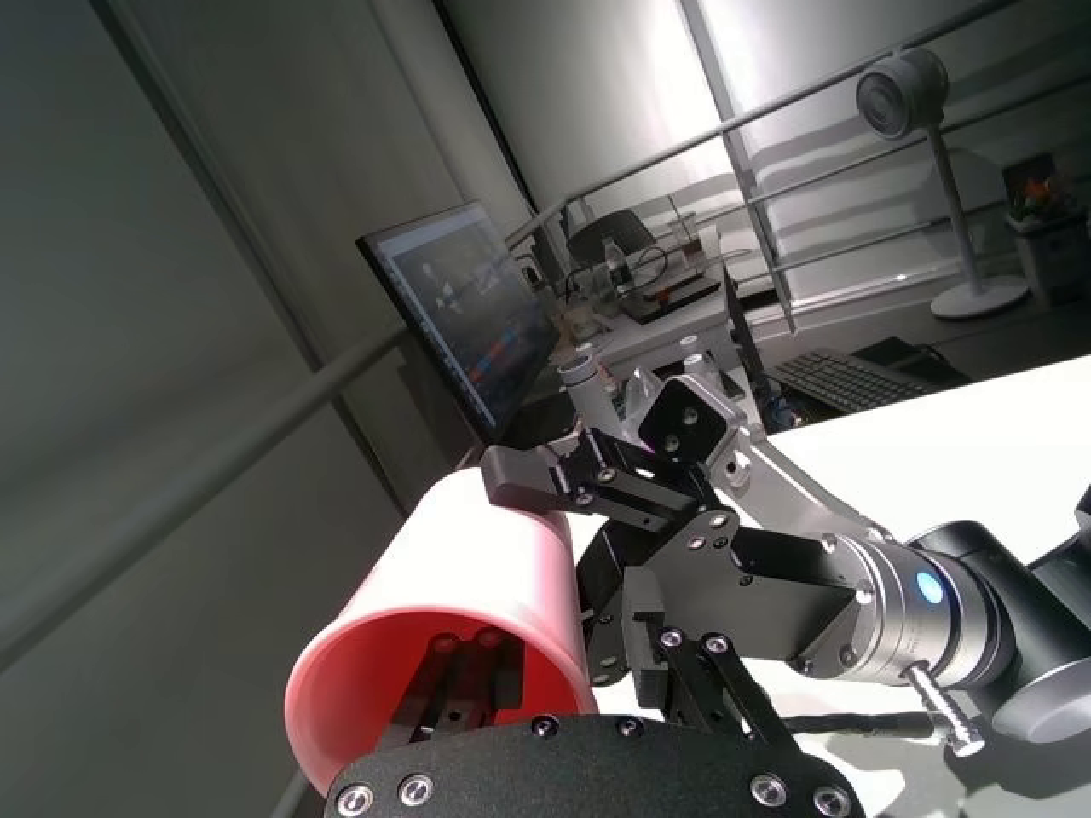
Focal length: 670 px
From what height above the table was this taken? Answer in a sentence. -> It's 347 mm up.
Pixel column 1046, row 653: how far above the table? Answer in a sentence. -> Its height is 97 mm.
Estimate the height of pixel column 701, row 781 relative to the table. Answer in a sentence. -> Its height is 261 mm.
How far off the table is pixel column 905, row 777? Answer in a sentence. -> It's 0 mm up.
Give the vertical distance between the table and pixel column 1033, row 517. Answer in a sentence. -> It's 0 mm up.
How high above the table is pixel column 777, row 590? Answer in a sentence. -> Its height is 195 mm.
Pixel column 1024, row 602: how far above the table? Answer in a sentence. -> Its height is 107 mm.
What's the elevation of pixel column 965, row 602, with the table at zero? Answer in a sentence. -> It's 132 mm up.
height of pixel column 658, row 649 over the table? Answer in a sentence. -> It's 251 mm up.
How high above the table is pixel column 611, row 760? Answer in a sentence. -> Its height is 267 mm.
